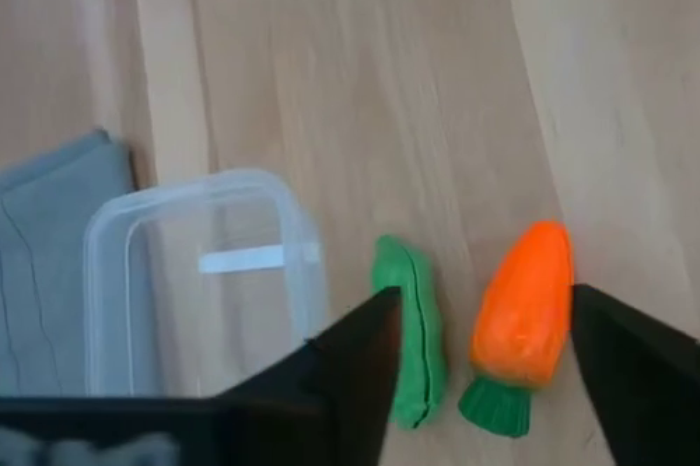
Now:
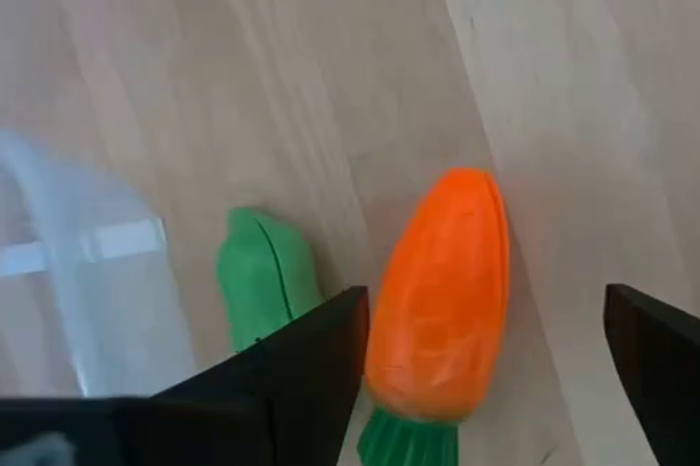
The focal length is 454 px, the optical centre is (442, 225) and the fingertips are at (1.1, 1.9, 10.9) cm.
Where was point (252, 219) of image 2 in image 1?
[399, 243]
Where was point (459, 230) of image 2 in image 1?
[542, 260]
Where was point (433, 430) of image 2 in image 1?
[518, 395]
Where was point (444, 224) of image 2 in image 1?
[531, 258]
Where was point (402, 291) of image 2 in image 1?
[500, 301]
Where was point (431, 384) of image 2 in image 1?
[521, 358]
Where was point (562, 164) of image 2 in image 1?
[612, 225]
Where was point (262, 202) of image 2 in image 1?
[399, 234]
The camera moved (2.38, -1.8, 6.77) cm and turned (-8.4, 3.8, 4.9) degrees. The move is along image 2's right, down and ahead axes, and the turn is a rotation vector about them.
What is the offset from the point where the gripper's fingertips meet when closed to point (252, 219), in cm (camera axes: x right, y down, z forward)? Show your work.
Match in image 1: (399, 243)
Lens distortion: small
Corrected for the turn = (399, 243) rotated by (8.4, -3.8, -4.9) degrees = (367, 181)
Disparity in x = 367 - 252 = 115 px
Pixels from centre = 367 - 442 = -75 px
Depth = (focal length * move right - pixels from centre * move ahead) / disparity = (454 * 2.38 - (-75) * 6.77) / 115 = (1080.52 - (-507.75)) / 115 = 1588.27 / 115 = 13.8 cm
Right of the camera = (x - centre x) * depth / focal length = (252 - 442) * 13.8 / 454 = -5.8 cm
Down from the camera = (y - centre y) * depth / focal length = (219 - 225) * 13.8 / 454 = -0.2 cm
From the fingertips = (right, down, depth) - fingertips = (-5.8, -0.2, 13.8) - (1.1, 1.9, 10.9) = (-6.9, -2.1, 2.9) cm
Is that point where the fingertips would close? no
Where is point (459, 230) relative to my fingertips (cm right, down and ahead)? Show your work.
Match in image 1: (542, 260)
Lens distortion: small
Corrected for the turn = (542, 260) rotated by (8.4, -3.8, -4.9) degrees = (511, 186)
Disparity in x = 511 - 459 = 52 px
Pixels from centre = 511 - 442 = 69 px
Depth = (focal length * move right - pixels from centre * move ahead) / disparity = (454 * 2.38 - 69 * 6.77) / 52 = (1080.52 - 467.13) / 52 = 613.39 / 52 = 11.8 cm
Right of the camera = (x - centre x) * depth / focal length = (459 - 442) * 11.8 / 454 = 0.4 cm
Down from the camera = (y - centre y) * depth / focal length = (230 - 225) * 11.8 / 454 = 0.1 cm
From the fingertips = (right, down, depth) - fingertips = (0.4, 0.1, 11.8) - (1.1, 1.9, 10.9) = (-0.7, -1.8, 0.9) cm
Is that point where the fingertips would close? maybe
